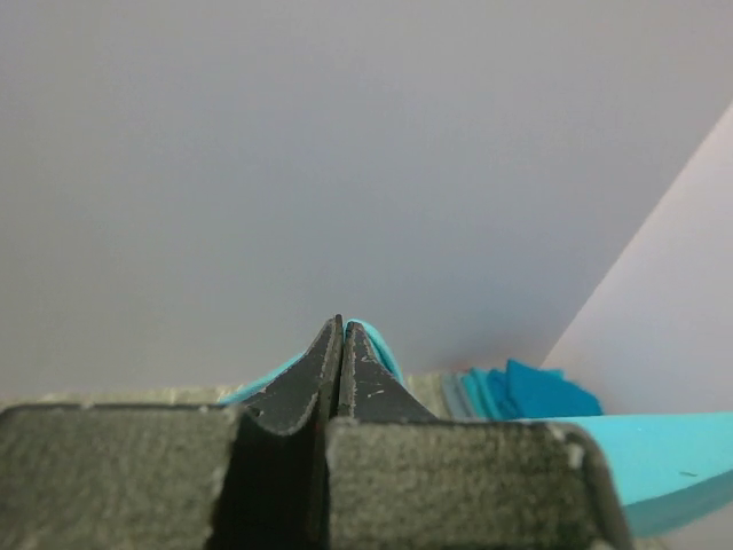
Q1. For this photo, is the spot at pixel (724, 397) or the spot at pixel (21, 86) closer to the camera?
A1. spot at pixel (21, 86)

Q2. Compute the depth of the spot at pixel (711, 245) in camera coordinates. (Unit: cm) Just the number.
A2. 74

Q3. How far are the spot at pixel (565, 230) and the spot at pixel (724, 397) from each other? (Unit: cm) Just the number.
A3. 36

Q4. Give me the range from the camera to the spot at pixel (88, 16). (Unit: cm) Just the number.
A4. 40

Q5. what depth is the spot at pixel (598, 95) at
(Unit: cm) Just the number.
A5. 64

